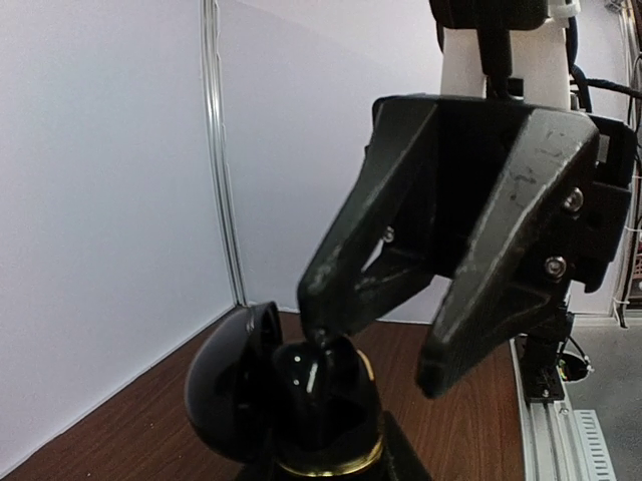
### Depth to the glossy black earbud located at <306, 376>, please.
7.4 centimetres

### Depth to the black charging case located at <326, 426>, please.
7.0 centimetres

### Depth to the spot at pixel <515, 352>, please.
56.7 centimetres

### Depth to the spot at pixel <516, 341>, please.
59.1 centimetres

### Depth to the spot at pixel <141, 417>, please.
47.5 centimetres

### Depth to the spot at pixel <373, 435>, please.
7.3 centimetres

